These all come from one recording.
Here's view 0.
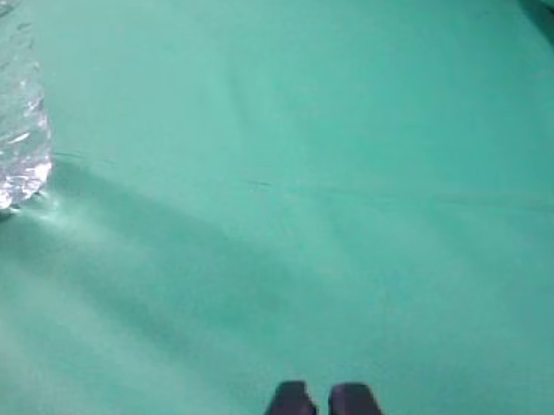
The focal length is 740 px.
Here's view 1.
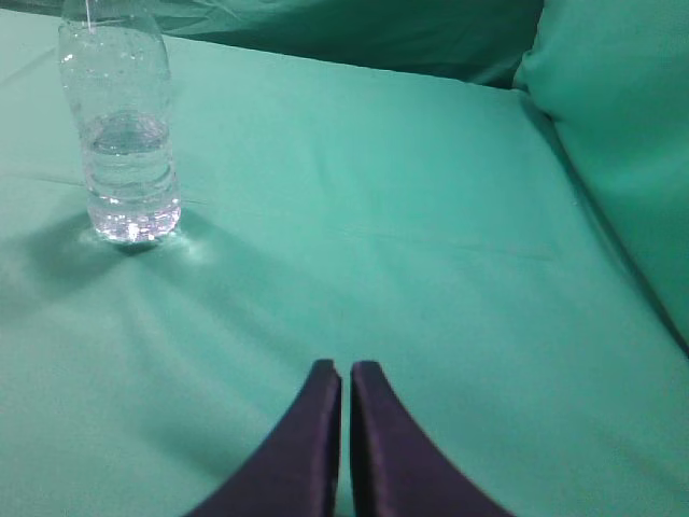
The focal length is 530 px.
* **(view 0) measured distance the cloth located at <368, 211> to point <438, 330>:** 8.4cm
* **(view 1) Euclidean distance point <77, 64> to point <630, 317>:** 37.9cm
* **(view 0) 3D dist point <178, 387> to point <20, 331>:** 7.2cm
